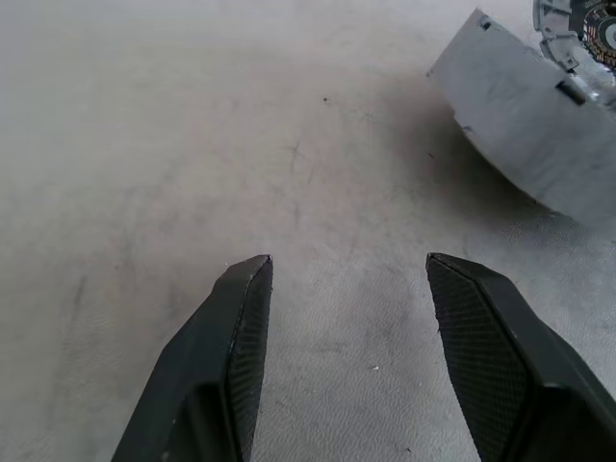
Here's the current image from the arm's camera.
### Which has more distance from the camera: point (290,335) or point (233,156)?
Point (233,156)

### Which is closest to the camera between point (397,298) and point (500,317)?
Point (500,317)

### Check if point (100,202) is closer to camera than point (35,341). True or false?
False

### depth of point (453,374)
8.5cm

### How far is point (290,335) located from point (397,298)?
3.5cm

